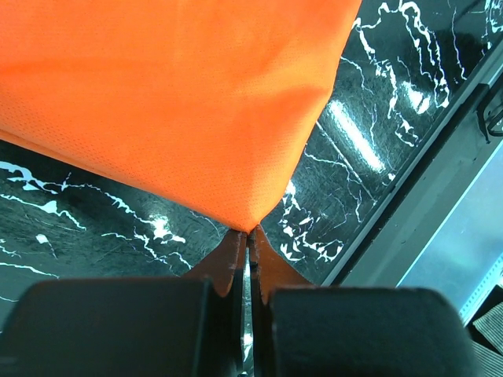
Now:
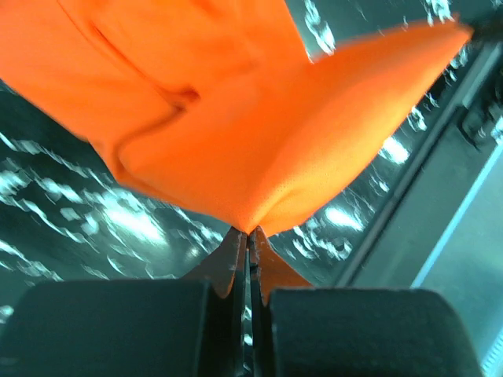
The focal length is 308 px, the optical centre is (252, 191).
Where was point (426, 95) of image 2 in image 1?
[458, 61]
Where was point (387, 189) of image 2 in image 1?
[392, 178]
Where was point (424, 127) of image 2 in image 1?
[445, 103]
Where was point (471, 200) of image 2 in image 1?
[465, 195]
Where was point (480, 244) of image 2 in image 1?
[460, 242]
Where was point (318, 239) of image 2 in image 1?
[308, 239]
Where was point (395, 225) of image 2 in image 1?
[392, 221]
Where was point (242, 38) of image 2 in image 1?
out of view
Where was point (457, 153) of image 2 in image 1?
[467, 141]
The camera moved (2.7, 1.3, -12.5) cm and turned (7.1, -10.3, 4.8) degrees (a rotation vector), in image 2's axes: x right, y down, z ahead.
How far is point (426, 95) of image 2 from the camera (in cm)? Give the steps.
In image 1: (458, 61)
Lens distortion: small
With the camera's turn undone = (458, 61) rotated by (-7.1, 10.3, -4.8) degrees = (524, 68)
Disparity in x = 524 - 426 = 98 px
Pixels from centre = 524 - 252 = 272 px
Depth = (focal length * move right - pixels from centre * move ahead) / disparity = (308 * 2.7 - 272 * (-12.5)) / 98 = (831.6 - (-3400)) / 98 = 4231.6 / 98 = 43.2 cm
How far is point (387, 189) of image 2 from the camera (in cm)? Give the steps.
In image 1: (392, 178)
Lens distortion: small
With the camera's turn undone = (392, 178) rotated by (-7.1, 10.3, -4.8) degrees = (465, 201)
Disparity in x = 465 - 387 = 78 px
Pixels from centre = 465 - 252 = 213 px
Depth = (focal length * move right - pixels from centre * move ahead) / disparity = (308 * 2.7 - 213 * (-12.5)) / 78 = (831.6 - (-2662.5)) / 78 = 3494.1 / 78 = 44.8 cm
